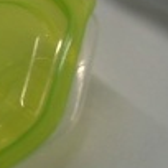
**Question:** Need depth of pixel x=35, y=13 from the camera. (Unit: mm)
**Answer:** 156mm

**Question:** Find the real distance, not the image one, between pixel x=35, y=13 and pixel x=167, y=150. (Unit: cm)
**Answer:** 8.8cm

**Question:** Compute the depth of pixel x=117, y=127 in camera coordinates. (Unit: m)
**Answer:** 0.183m

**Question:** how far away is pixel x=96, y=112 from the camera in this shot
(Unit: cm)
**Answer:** 19.0cm

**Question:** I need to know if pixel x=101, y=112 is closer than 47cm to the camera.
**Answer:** yes

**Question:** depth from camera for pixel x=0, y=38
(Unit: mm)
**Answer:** 160mm

